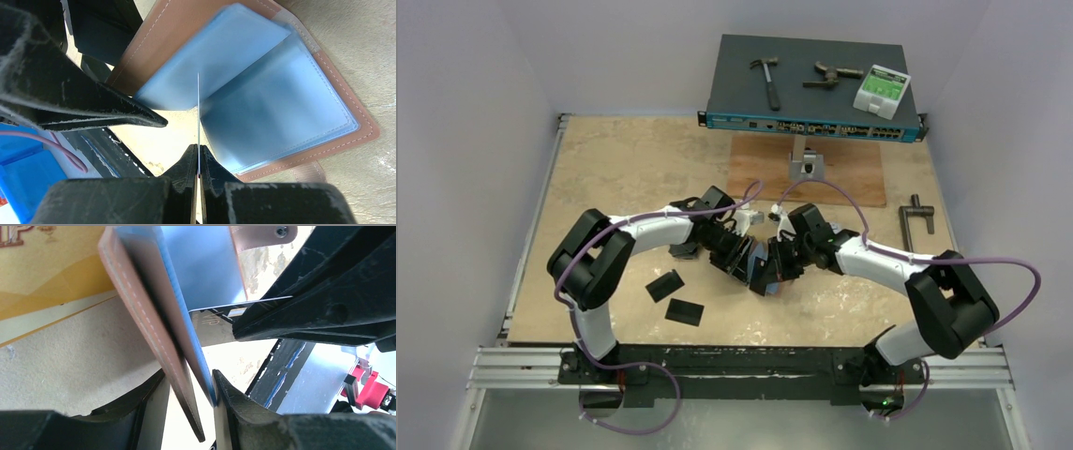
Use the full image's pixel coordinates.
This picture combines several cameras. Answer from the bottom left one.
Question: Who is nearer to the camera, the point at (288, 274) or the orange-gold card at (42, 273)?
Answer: Should be the orange-gold card at (42, 273).

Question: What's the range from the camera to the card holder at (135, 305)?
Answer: Approximately 5.5 cm.

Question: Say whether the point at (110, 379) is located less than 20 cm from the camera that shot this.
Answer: Yes.

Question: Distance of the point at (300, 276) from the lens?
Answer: Roughly 9.2 cm from the viewpoint.

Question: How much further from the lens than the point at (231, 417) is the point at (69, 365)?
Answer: About 5.8 cm further away.

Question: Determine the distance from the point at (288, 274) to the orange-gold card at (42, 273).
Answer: Close to 10.6 cm.

